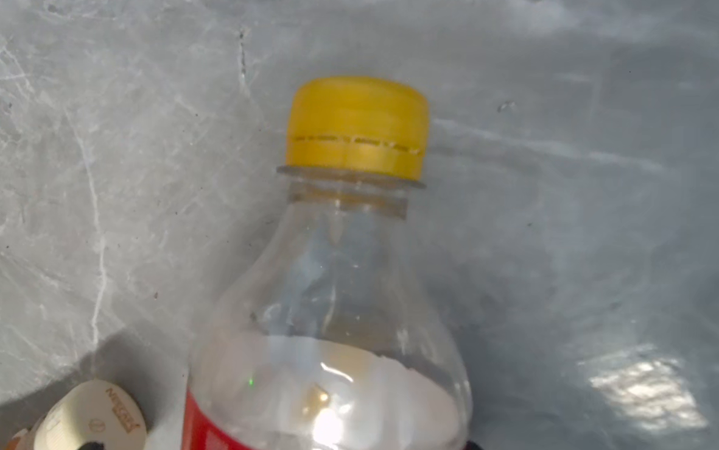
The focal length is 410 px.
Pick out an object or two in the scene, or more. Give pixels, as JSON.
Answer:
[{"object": "clear red-label yellow-capped bottle", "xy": [327, 381]}]

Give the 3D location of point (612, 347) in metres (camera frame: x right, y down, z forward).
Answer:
(0.060, 0.028, 0.116)

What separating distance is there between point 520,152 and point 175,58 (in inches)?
4.29

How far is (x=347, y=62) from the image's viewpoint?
0.399 feet

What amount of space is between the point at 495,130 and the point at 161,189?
105 millimetres

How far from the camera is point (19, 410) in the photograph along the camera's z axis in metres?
0.15

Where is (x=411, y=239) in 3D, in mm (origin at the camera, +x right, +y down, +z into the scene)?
(13, 4, 121)

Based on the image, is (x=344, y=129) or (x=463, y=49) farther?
(x=463, y=49)

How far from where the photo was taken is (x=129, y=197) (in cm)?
13.4

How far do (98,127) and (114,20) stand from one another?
0.118 ft

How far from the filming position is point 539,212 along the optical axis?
11.7 cm

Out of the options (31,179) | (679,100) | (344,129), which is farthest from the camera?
(31,179)

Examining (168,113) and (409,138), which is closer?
(409,138)

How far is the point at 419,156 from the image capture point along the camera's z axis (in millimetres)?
91

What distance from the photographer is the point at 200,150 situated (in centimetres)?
13.0

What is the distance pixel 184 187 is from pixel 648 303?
0.13 m

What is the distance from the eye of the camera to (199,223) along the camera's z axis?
131mm

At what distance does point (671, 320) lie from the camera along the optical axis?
11.4cm
